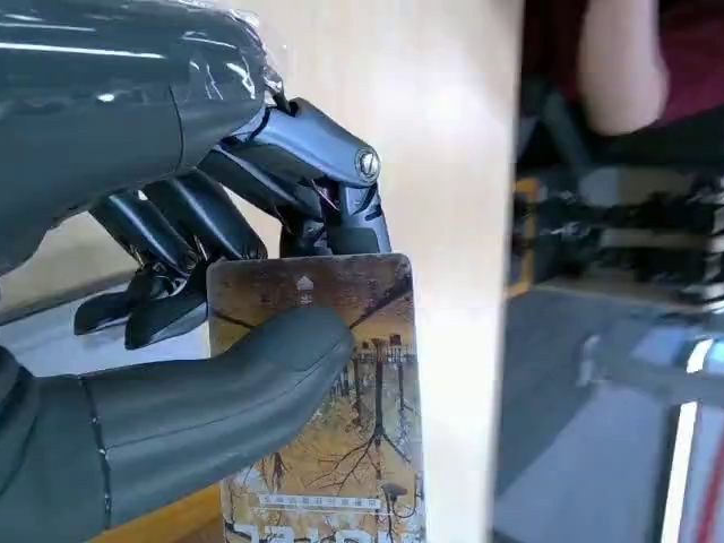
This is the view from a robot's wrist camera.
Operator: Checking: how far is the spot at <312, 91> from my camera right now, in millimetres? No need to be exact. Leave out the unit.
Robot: 316
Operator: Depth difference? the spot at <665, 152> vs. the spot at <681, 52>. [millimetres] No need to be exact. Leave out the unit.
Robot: 356
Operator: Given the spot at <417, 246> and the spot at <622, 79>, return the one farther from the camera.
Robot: spot at <622, 79>
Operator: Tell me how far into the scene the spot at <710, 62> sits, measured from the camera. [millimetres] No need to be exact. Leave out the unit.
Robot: 522
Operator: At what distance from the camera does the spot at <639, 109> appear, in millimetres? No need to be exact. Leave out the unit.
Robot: 560
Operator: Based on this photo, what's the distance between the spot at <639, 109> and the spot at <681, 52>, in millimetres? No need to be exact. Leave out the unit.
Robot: 64
